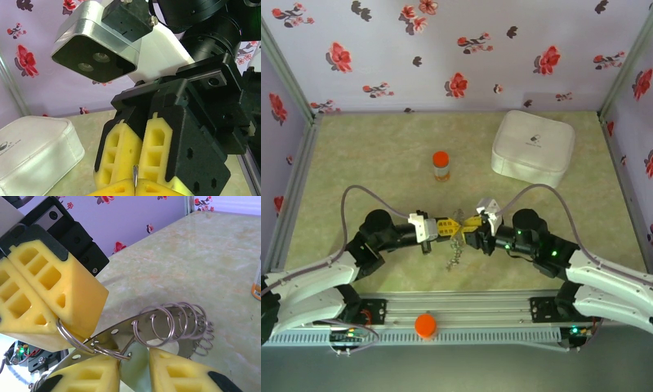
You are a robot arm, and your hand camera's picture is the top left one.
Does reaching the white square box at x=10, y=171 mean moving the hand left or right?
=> left
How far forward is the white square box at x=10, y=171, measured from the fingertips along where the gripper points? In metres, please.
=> 0.208
